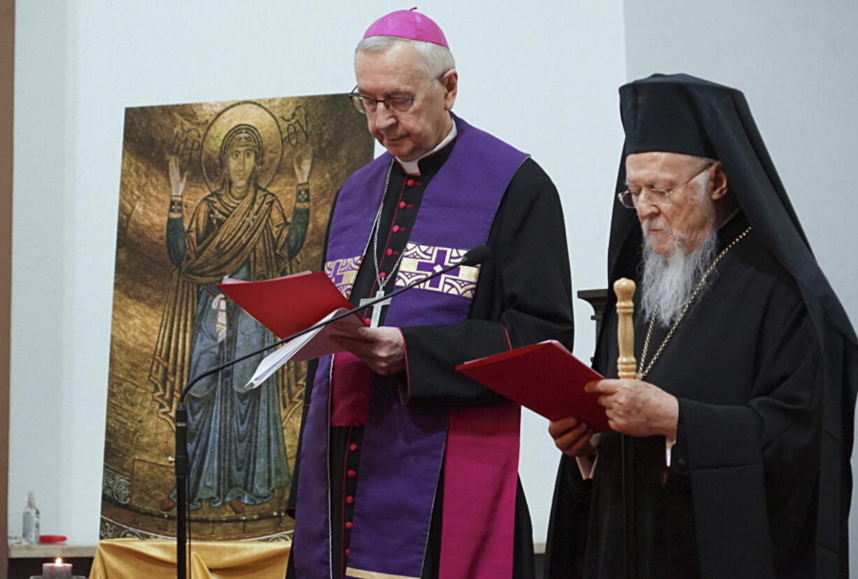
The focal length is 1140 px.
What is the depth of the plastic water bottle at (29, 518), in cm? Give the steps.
Endpoints: (31, 491), (29, 544)
True span ≈ 26.3 cm
Span in pixels = sqrt((31 - 29)^2 + (544 - 491)^2) = 53 px
Distance from the camera = focal length * true span / span in pixels = 1140 * 26.3 / 53 = 565.7 cm
